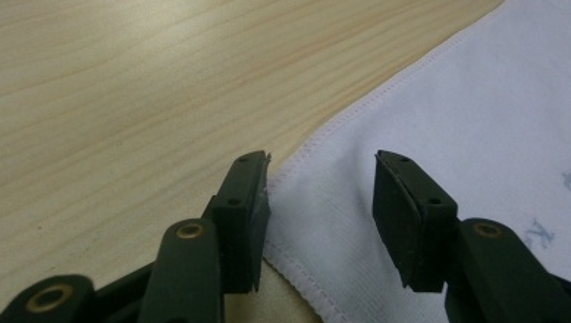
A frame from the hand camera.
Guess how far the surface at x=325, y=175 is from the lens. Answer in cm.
It's roughly 12cm from the lens.

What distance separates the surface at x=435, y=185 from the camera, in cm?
8cm from the camera.

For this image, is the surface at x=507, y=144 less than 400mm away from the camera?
yes

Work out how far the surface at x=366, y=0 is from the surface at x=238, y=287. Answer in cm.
Roughly 18cm.

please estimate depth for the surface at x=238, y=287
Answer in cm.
I'd estimate 8cm.

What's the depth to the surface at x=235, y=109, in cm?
About 14cm.

